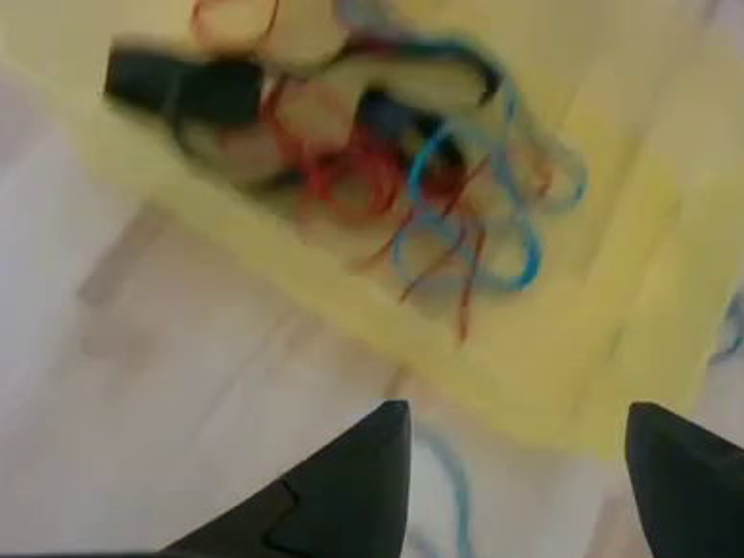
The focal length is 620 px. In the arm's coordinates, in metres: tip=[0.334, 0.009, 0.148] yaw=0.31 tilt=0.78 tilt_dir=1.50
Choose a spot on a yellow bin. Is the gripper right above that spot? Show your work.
Yellow bin: pixel (645, 93)
Going straight down, the gripper lands at: (365, 495)
Offset right in the picture ≈ 0.130 m
Offset up in the picture ≈ 0.202 m
Picture right, in the arm's axes = (cos(yaw), sin(yaw)) = (cos(0.31), sin(0.31)) = (0.952, 0.305)
Picture up, in the arm's axes = (-sin(yaw), cos(yaw)) = (-0.305, 0.952)
Move = offset right × picture right + offset up × picture up = 0.130 × (0.952, 0.305) + 0.202 × (-0.305, 0.952) = (0.062, 0.232) m
Goal = tip + move = (0.334, 0.009) + (0.062, 0.232) = (0.396, 0.241) m
Distance to move = √(0.062² + 0.232²) = 0.240 m
Lined up (within 0.02 m)? 0.240 ≥ 0.02, so no
